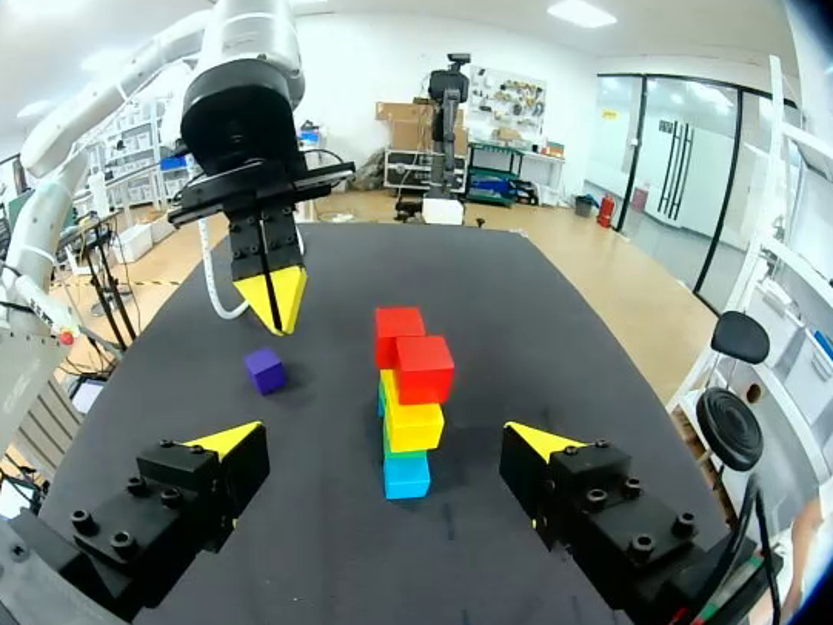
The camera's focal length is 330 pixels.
- Reading the scene right to left like a line of text, which comes first, the purple cube at (265, 367) or the yellow cube at (414, 425)?
- the yellow cube
- Putting the red cube at (425, 367) into the spot the purple cube at (265, 367) currently occupies means moving it which way in the image, right or left?
- left
